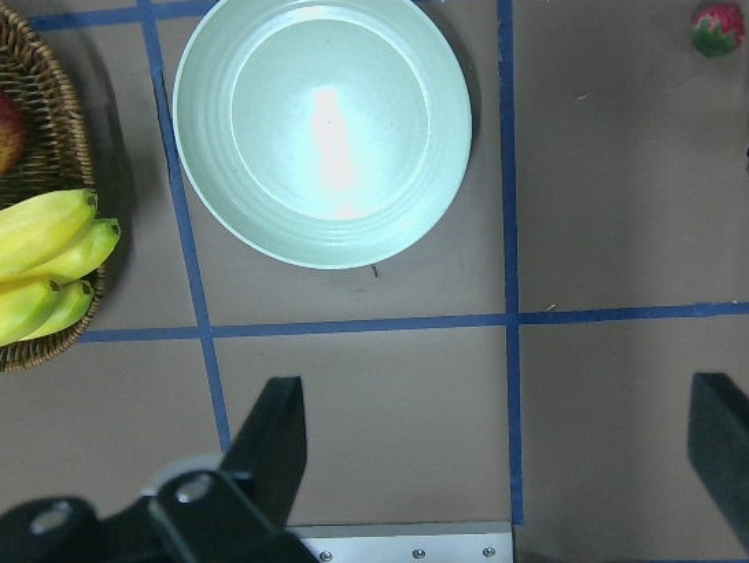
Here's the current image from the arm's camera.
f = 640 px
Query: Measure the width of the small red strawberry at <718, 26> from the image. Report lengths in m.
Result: 0.030 metres wide.
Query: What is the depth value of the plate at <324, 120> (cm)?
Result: The depth is 43.9 centimetres.
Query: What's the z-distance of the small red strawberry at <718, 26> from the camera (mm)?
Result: Around 393 millimetres.
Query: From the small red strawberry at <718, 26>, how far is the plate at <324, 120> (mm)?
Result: About 259 millimetres.
